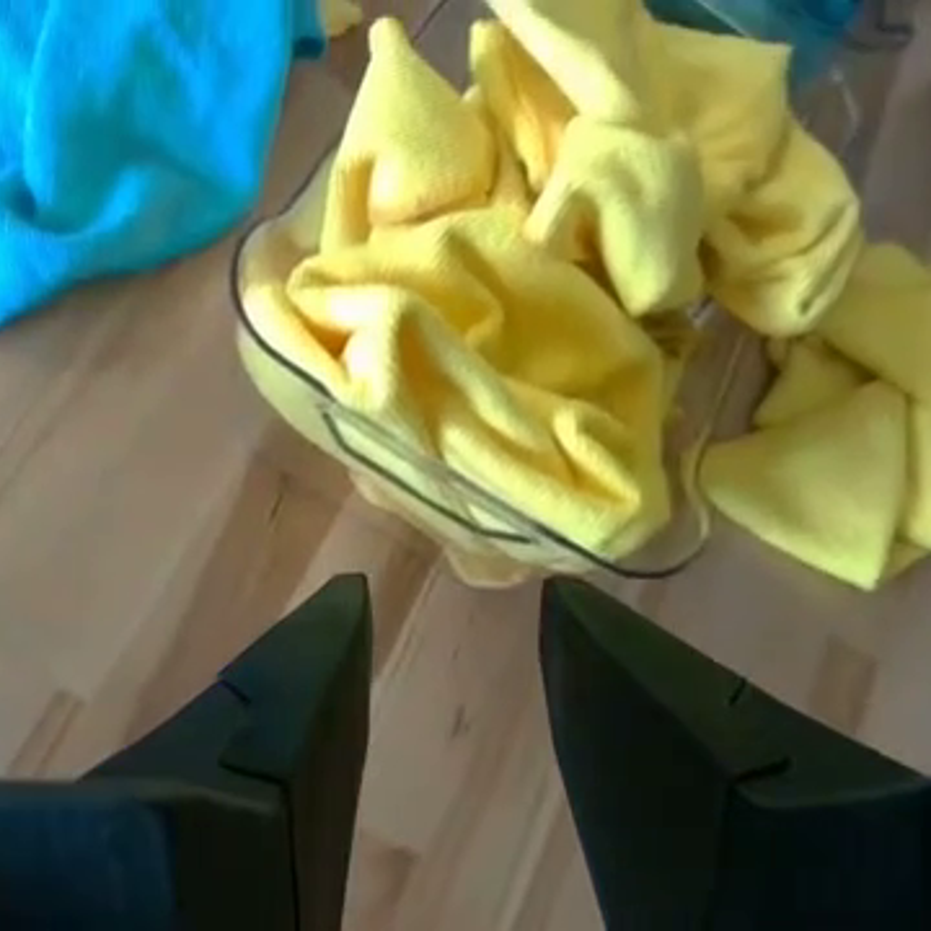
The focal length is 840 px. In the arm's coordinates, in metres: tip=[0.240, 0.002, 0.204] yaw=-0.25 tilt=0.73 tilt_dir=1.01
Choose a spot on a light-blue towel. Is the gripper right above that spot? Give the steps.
Light-blue towel: pixel (133, 86)
Where the gripper would land: (262, 718)
Gap right in the image ≈ -0.070 m
Gap up in the image ≈ 0.238 m
Image right, in the arm's axes = (cos(yaw), sin(yaw)) = (cos(-0.25), sin(-0.25)) = (0.969, -0.247)
Image up, in the arm's axes = (-sin(yaw), cos(yaw)) = (0.247, 0.969)
Move = gap right * image right + gap up * image up = -0.070 * (0.969, -0.247) + 0.238 * (0.247, 0.969) = (-0.009, 0.248) m
Target = tip + move = (0.240, 0.002) + (-0.009, 0.248) = (0.231, 0.250) m
Length of the move = sqrt((-0.009)^2 + 0.248^2) = 0.248 m
Lined up (within 0.02 m)? 0.248 >= 0.02, so no
